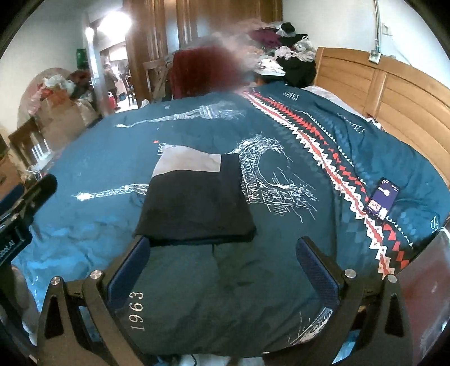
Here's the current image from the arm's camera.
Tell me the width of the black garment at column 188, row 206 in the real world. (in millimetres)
257mm
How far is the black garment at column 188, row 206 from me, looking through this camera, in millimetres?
403mm
